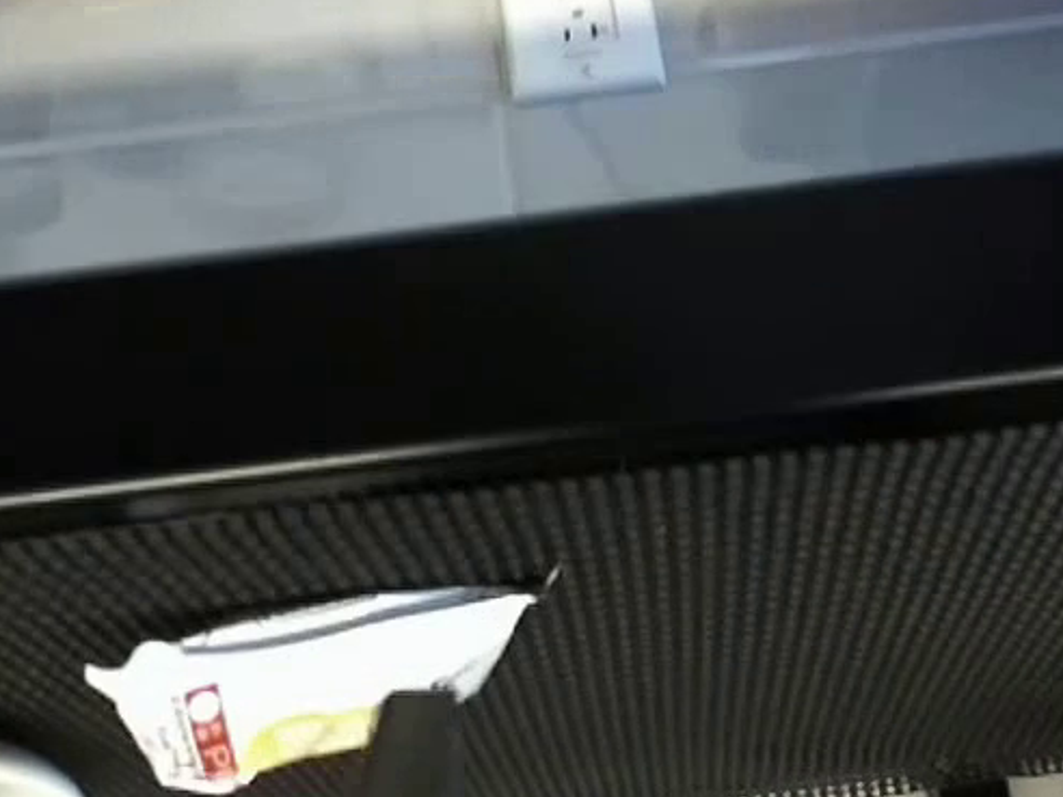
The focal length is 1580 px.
How wide is the white sachet where the fingers would close on it in inches? 1.3 in
Depth estimate for the cabinet, please. (in inches) 14.6 in
How far does the white sachet extend at its longest in inches? 3.2 in
How far into the scene is the black shelf bar, counting from the camera in inches? 11.4 in
